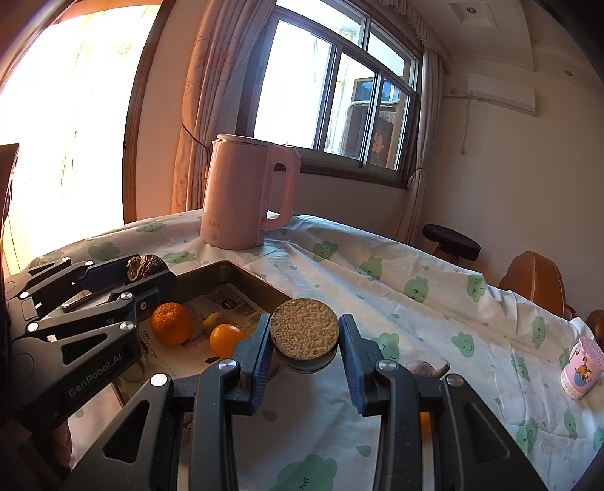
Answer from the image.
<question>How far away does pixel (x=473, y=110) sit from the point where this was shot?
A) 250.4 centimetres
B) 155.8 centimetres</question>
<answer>B)</answer>
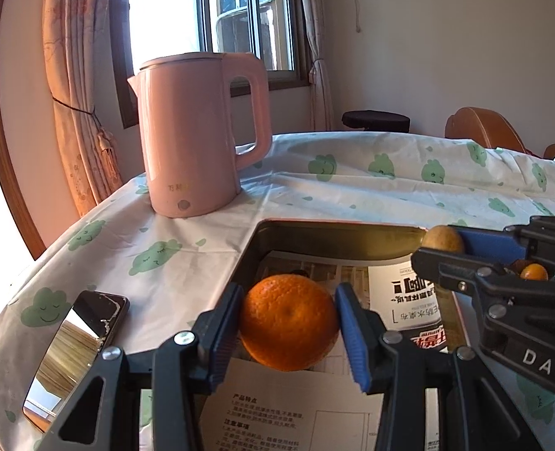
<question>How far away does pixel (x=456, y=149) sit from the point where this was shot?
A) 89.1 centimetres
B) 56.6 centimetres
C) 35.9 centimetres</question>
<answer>C)</answer>
